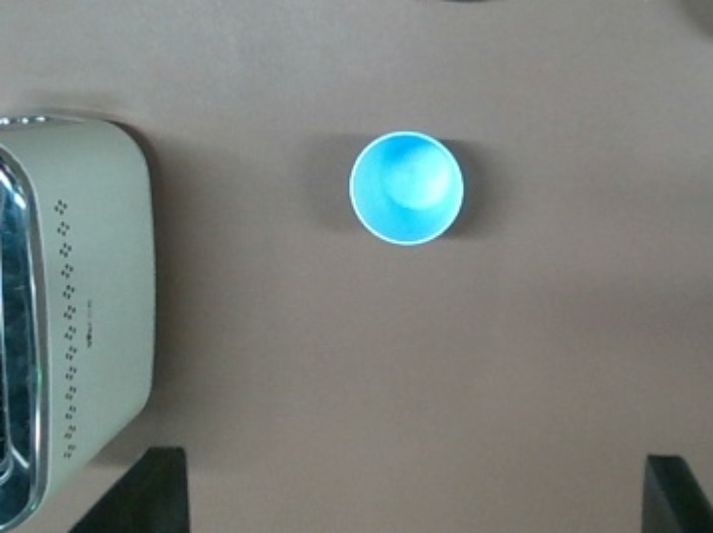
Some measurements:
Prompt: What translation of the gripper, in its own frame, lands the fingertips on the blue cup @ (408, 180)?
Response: left: 3.4 cm, up: 4.2 cm and forward: 43.7 cm

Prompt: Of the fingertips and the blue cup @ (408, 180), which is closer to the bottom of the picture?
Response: the fingertips

